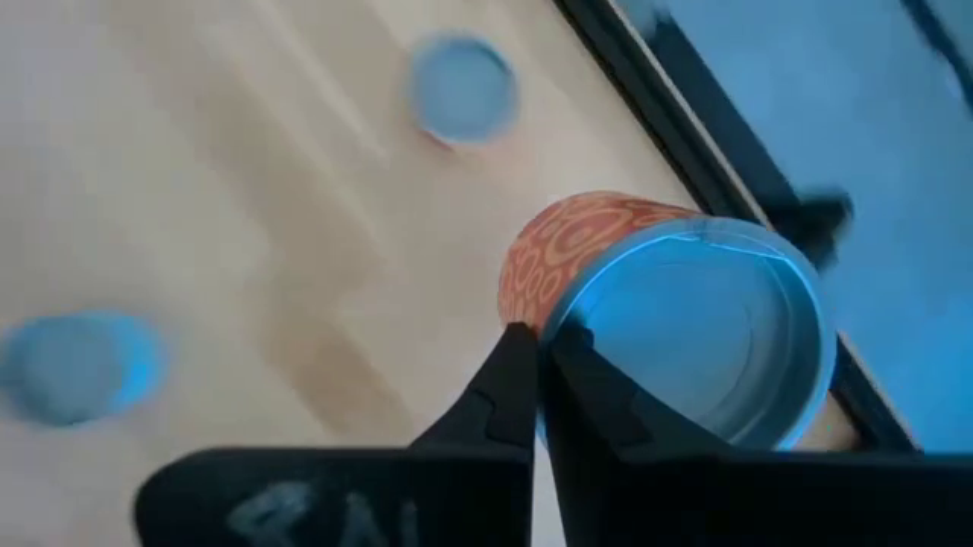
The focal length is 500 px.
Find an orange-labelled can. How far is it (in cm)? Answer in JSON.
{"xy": [668, 335], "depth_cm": 11.7}
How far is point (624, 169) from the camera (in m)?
0.34
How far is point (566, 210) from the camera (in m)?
0.13
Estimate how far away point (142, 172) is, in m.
0.30
